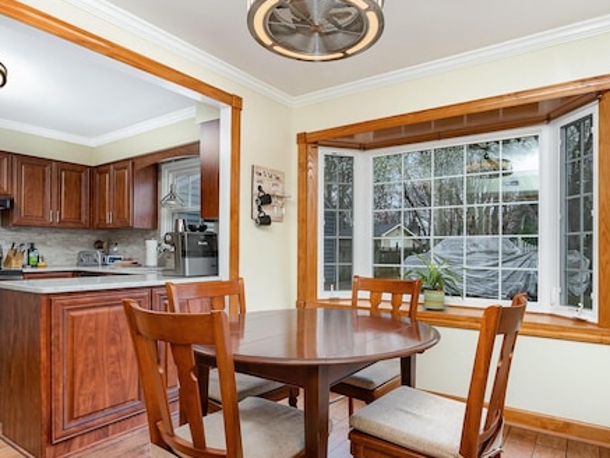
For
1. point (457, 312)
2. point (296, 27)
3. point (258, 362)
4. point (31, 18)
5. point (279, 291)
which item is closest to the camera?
point (258, 362)

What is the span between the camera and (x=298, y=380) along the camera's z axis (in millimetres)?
1372

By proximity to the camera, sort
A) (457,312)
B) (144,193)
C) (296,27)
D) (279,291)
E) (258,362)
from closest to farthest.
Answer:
(258,362), (296,27), (457,312), (279,291), (144,193)

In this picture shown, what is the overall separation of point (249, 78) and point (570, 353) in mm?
2984

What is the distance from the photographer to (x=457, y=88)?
9.14 feet

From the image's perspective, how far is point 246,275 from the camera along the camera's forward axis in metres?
3.16

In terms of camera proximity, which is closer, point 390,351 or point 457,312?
point 390,351

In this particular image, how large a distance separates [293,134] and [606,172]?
7.98 feet

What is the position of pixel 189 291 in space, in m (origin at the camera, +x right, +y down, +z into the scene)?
(-0.59, 0.33, 2.10)

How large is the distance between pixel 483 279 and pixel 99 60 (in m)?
2.91

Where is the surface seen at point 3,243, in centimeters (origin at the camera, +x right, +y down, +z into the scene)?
(-336, 18, 479)

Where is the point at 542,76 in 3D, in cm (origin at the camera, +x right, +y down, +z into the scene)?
(151, -97, 243)

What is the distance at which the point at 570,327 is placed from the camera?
2.24m

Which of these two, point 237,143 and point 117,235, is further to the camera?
point 117,235

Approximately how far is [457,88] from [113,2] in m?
2.20

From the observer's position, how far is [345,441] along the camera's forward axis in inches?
88.9

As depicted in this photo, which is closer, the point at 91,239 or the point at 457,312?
the point at 457,312

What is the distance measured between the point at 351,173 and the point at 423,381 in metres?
1.87

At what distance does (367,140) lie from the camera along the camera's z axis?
11.3 ft

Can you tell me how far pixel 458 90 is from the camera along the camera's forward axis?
2779 mm

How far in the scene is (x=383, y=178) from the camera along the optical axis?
11.6 ft

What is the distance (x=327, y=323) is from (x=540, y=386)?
4.99 ft

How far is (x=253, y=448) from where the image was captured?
1.27m
